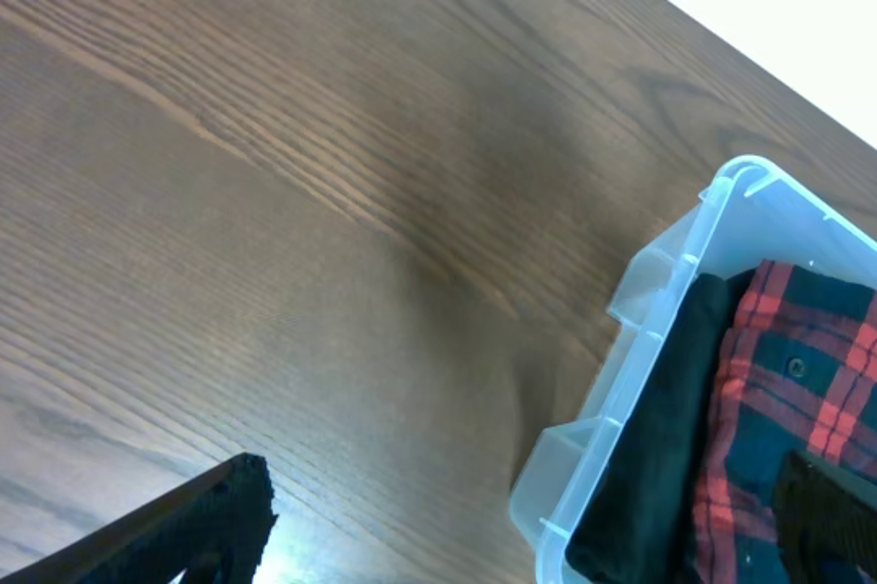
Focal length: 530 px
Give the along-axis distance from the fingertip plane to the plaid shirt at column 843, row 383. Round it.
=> 20 cm
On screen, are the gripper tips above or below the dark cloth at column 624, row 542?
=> above
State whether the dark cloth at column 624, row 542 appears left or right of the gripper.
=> right
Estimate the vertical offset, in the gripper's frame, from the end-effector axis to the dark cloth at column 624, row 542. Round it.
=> 20 cm down
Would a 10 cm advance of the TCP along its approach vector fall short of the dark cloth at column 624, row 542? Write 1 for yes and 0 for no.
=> 1
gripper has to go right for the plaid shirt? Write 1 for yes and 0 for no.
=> 1
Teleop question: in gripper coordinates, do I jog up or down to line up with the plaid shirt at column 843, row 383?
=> down
